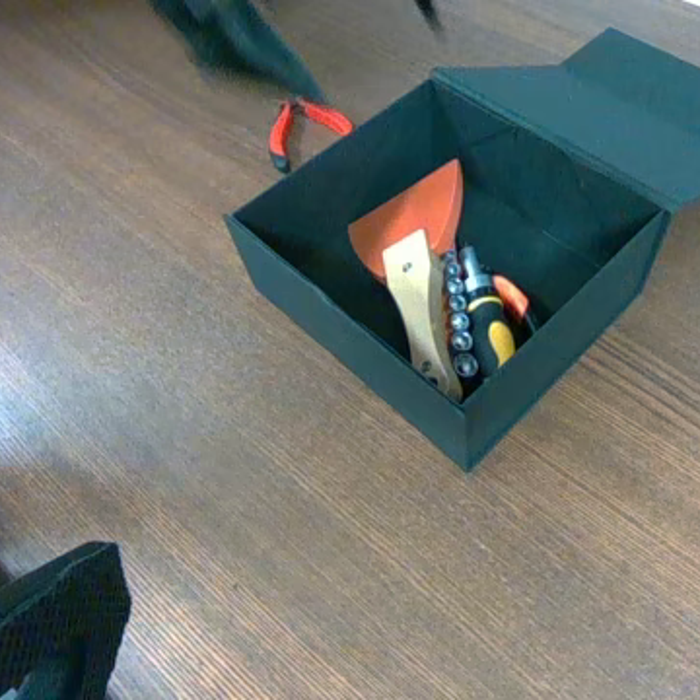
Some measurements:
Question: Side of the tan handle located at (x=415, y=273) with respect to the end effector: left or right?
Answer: Left.

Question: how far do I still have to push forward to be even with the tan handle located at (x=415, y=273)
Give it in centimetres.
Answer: Estimated 31.8 centimetres.

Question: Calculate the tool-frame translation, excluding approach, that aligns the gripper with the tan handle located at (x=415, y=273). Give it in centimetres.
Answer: Move 1.1 centimetres to the left and 5.4 centimetres down.

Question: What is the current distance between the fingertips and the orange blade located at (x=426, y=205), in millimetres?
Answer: 364 millimetres from the fingertips.

